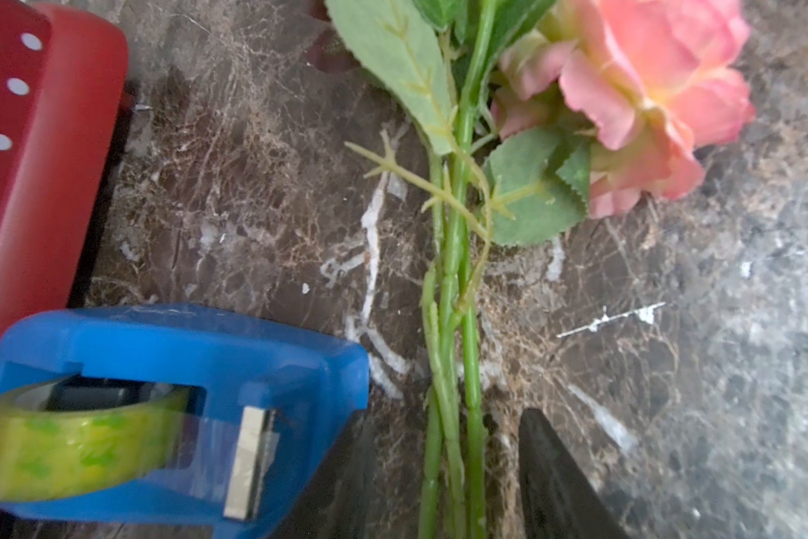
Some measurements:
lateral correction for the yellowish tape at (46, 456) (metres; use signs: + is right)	-0.102
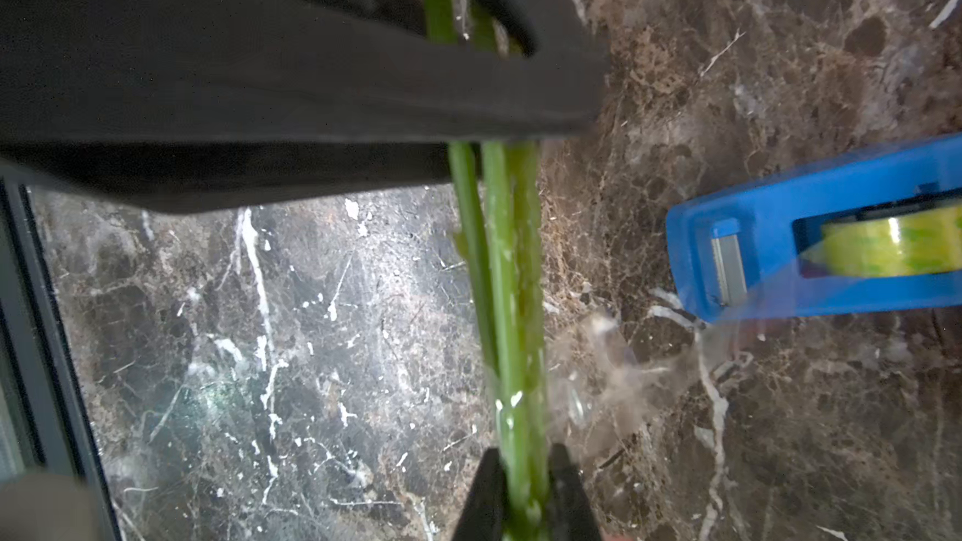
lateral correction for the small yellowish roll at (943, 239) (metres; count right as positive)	0.128
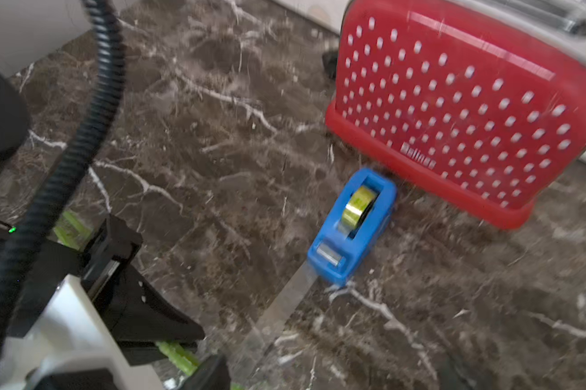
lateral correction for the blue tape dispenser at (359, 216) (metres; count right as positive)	0.024
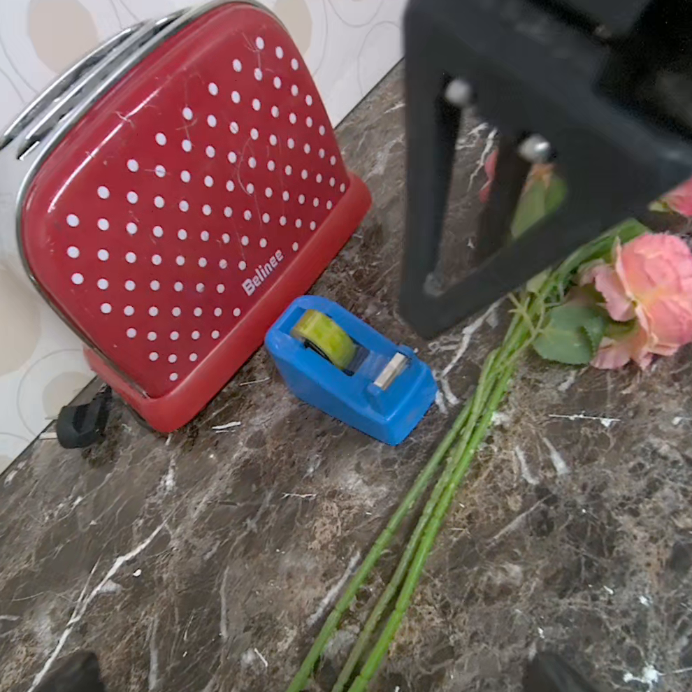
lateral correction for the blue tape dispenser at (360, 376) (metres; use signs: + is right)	0.029
